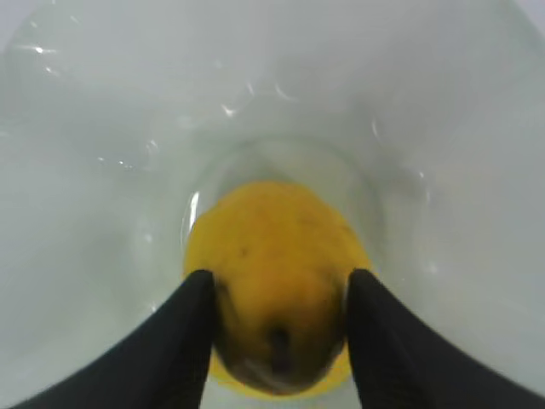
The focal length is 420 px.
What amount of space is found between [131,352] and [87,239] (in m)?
0.103

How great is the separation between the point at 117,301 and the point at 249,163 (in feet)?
0.256

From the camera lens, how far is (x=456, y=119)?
174 mm

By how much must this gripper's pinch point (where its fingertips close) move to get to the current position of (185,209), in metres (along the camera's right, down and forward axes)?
(-0.039, -0.024, 0.053)

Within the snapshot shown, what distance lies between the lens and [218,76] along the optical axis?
161 millimetres

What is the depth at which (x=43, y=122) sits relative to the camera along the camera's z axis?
0.536 feet

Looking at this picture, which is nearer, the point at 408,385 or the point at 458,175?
the point at 408,385

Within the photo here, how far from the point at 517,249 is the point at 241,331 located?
0.139 m

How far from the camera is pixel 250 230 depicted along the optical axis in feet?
0.402

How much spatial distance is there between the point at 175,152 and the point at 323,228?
72 millimetres

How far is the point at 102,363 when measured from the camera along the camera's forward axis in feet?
0.246

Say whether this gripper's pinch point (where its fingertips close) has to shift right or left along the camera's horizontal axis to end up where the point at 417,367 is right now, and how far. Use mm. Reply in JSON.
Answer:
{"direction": "right", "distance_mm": 23}

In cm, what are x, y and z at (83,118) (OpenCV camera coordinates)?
(-7.4, -2.8, 16.4)

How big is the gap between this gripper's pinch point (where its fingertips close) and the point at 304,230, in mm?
21

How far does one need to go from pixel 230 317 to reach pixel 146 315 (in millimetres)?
81

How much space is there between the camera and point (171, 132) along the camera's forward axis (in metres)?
0.166

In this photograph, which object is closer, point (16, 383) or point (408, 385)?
point (408, 385)

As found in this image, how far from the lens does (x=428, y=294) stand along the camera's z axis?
17.9 centimetres

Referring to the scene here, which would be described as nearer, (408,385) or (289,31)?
(408,385)

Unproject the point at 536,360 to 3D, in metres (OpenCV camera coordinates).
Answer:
(0.117, 0.076, 0.188)

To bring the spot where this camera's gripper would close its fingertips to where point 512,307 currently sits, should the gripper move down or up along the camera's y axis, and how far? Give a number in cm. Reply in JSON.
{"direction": "down", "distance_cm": 1.9}

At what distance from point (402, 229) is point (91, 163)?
5.12 inches

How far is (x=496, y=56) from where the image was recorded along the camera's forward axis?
0.173 metres

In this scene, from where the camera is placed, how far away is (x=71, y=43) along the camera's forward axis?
16.4 centimetres

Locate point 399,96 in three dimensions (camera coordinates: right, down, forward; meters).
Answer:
(0.051, -0.038, 0.170)
